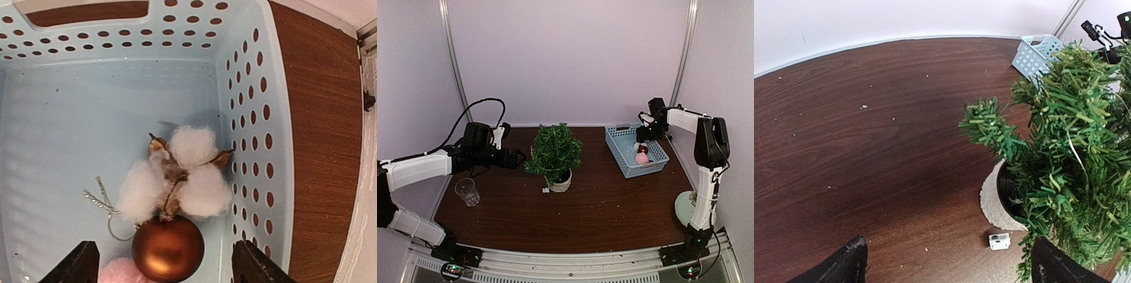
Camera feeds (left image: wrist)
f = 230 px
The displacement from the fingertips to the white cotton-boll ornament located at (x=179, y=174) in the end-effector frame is one centimetre right, zero centimetres up and six centimetres forward.
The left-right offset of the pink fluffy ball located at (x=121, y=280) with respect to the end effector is three centimetres left.
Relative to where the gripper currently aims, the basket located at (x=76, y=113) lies seven centimetres left and three centimetres up.
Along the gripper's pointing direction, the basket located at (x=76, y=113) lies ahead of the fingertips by ten centimetres.
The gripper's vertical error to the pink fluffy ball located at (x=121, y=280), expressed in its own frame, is five centimetres down.
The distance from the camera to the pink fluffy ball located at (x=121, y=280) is thirteen centimetres.
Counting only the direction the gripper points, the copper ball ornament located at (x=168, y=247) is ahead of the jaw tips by three centimetres.
